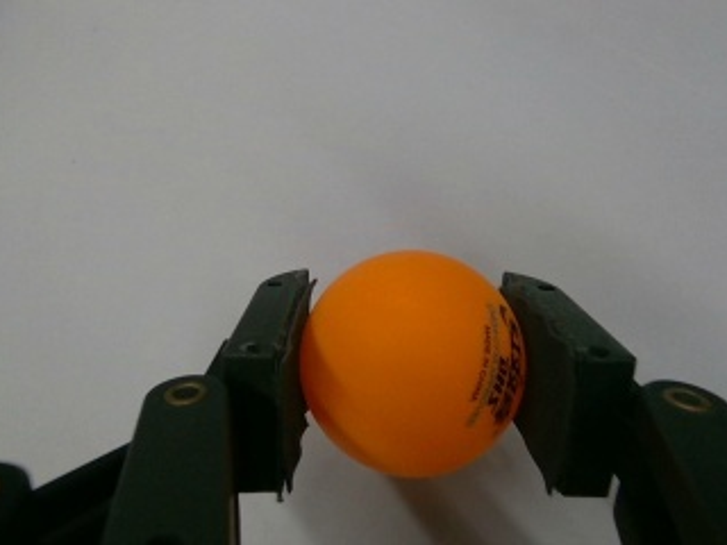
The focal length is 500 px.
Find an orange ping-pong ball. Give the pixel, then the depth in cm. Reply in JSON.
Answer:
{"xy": [410, 362], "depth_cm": 6.8}

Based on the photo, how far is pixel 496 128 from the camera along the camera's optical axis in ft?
0.541

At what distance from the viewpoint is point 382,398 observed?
0.069 meters

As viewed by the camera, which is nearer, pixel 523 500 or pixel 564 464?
pixel 564 464

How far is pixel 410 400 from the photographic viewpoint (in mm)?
68

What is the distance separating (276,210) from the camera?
6.14 inches

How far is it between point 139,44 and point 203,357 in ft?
0.473

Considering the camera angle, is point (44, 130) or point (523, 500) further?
point (44, 130)

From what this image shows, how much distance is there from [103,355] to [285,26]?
144 mm

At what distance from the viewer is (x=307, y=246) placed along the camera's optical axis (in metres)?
0.149

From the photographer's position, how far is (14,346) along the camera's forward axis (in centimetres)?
14.0

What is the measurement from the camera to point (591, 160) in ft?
0.511

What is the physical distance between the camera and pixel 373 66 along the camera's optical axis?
0.183m

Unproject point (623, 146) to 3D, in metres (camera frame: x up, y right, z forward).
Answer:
(0.040, 0.083, 0.157)

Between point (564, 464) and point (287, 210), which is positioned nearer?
point (564, 464)

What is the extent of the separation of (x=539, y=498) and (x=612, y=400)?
0.056 metres

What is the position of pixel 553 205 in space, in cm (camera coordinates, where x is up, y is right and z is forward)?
(2.0, 5.7, 14.9)

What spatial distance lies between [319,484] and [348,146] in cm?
10.5
